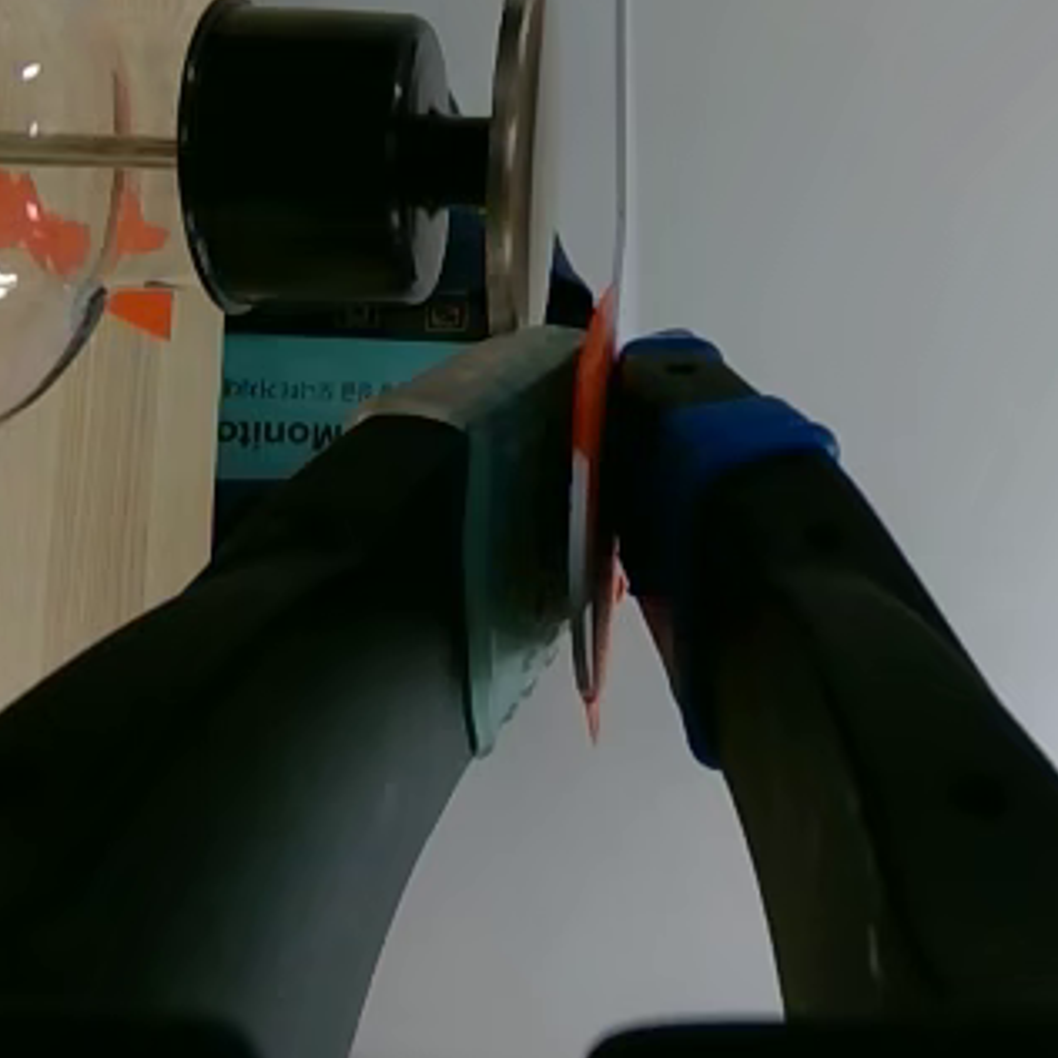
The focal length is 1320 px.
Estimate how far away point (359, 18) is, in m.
0.162
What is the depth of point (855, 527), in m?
0.095
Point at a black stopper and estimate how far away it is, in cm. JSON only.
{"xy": [323, 152], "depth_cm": 15.0}
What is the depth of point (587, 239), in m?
1.104
